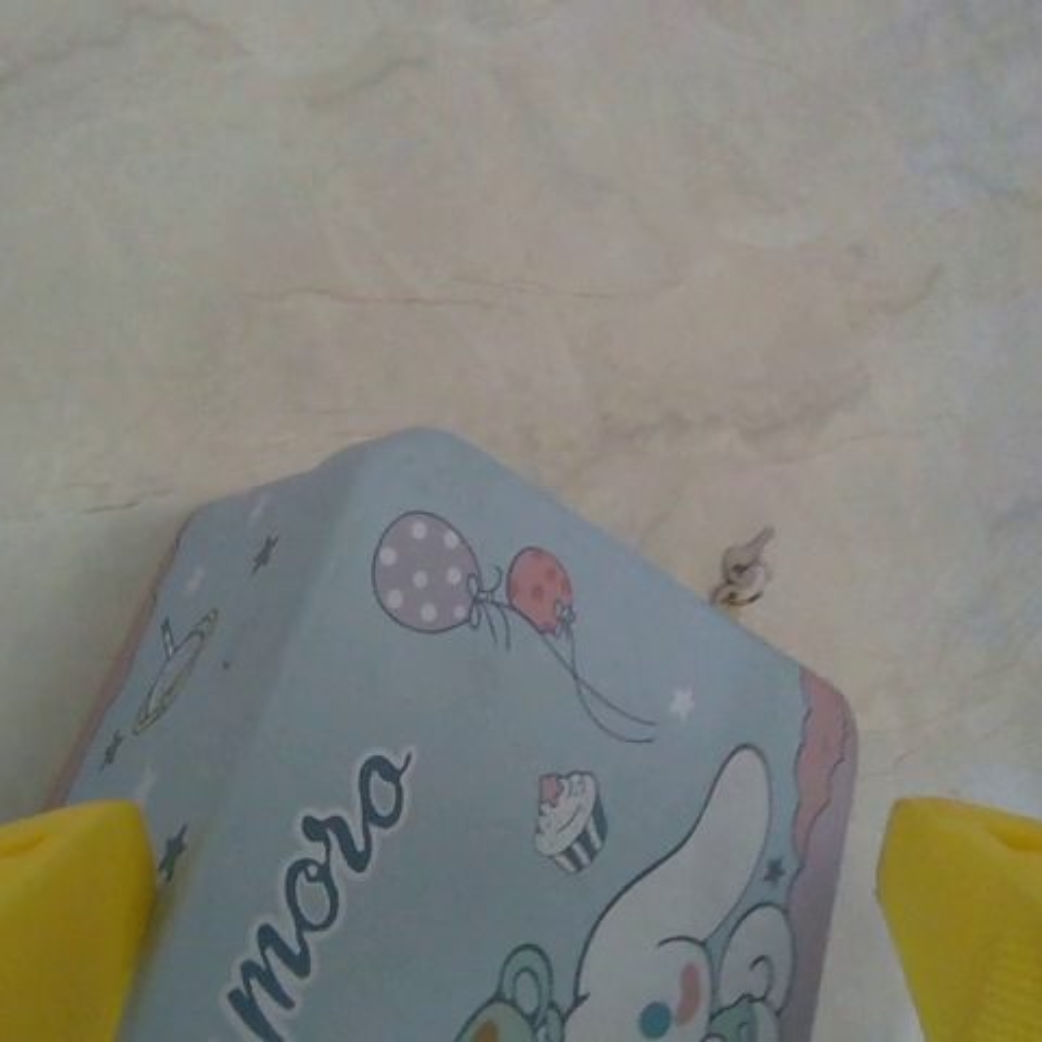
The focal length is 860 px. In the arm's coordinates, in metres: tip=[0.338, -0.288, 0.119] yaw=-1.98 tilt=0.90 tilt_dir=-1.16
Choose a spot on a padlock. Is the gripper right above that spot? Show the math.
Padlock: at (741, 572)
Spot straight below the gripper: (407, 820)
Offset right in the image ≈ 0.175 m
Offset up in the image ≈ 0.047 m
Image right, in the arm's axes = (cos(yaw), sin(yaw)) = (cos(-1.98), sin(-1.98)) = (-0.398, -0.917)
Image up, in the arm's axes = (-sin(yaw), cos(yaw)) = (0.917, -0.398)
Move = offset right * image right + offset up * image up = 0.175 * (-0.398, -0.917) + 0.047 * (0.917, -0.398) = (-0.027, -0.179) m
New position = tip + move = (0.338, -0.288) + (-0.027, -0.179) = (0.311, -0.467) m
Distance to move = sqrt((-0.027)^2 + (-0.179)^2) = 0.181 m
Lined up (within 0.02 m)? 0.181 >= 0.02, so no
